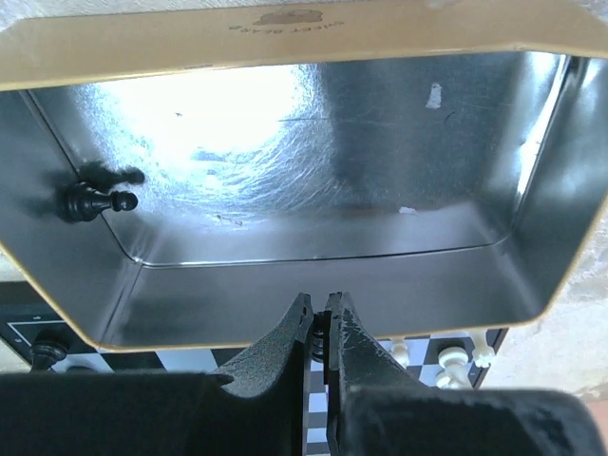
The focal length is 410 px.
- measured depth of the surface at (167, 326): 7.5 inches
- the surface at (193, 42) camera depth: 4.3 inches
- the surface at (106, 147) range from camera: 6.6 inches
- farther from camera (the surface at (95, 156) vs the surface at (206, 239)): the surface at (206, 239)
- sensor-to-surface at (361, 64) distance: 5.4 inches
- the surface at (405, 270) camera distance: 7.7 inches
